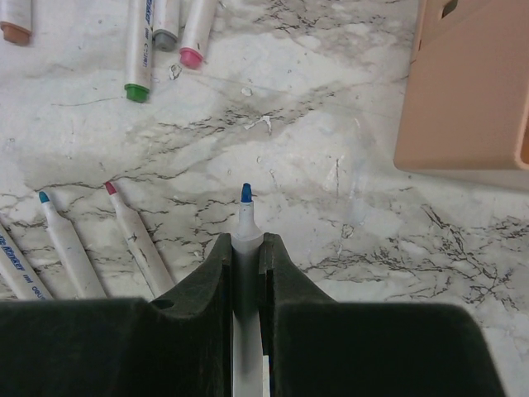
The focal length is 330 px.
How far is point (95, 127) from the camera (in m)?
0.180
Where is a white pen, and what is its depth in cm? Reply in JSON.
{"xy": [136, 236], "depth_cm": 17.7}
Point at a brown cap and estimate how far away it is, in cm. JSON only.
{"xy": [15, 35], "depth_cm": 16.7}
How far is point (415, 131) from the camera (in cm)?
17.8
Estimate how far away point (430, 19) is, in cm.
18.2
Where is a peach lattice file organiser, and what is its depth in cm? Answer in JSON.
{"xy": [464, 131], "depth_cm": 13.8}
